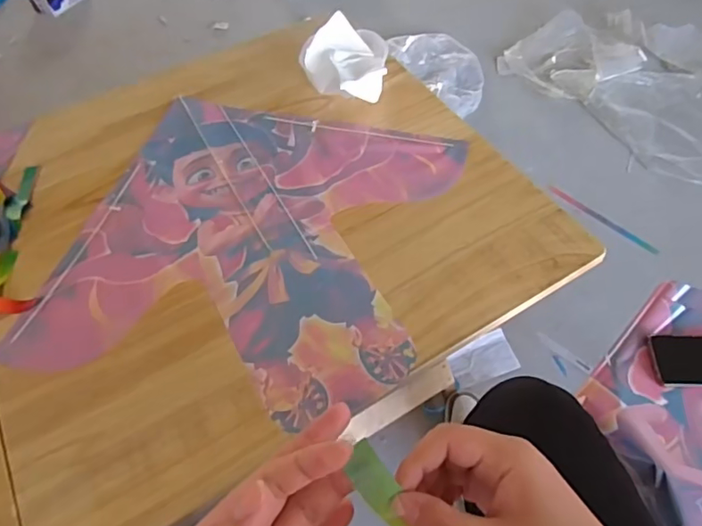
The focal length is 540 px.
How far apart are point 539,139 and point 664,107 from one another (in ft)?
1.25

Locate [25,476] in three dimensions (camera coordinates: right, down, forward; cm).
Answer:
(-35.8, 23.6, 62.4)

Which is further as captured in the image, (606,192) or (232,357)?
(606,192)

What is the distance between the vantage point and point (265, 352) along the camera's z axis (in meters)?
0.68

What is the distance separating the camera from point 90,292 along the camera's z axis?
0.76 m

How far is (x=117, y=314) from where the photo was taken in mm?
733

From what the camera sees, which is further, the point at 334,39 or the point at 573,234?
the point at 334,39

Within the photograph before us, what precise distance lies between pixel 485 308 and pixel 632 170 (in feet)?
3.30

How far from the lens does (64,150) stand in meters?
0.91

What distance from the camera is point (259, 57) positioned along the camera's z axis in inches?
40.43

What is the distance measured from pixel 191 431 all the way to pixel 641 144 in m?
1.39

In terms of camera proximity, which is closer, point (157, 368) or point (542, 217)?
point (157, 368)

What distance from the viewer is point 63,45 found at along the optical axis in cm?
191.1

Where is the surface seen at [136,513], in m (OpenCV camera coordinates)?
(-0.229, 0.268, 0.597)

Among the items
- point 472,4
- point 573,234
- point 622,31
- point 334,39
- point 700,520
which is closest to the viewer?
point 700,520

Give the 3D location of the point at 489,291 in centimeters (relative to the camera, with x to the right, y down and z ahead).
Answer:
(18.1, 3.8, 69.7)

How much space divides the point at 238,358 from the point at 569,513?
1.561 ft

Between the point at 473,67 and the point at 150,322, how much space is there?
1.33 m

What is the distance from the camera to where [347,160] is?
85.8cm

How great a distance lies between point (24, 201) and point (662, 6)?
200.6 centimetres

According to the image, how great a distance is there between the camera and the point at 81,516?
0.60 m

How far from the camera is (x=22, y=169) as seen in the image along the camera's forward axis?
88.5 cm

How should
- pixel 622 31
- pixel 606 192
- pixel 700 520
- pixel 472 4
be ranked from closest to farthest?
pixel 700 520, pixel 606 192, pixel 622 31, pixel 472 4
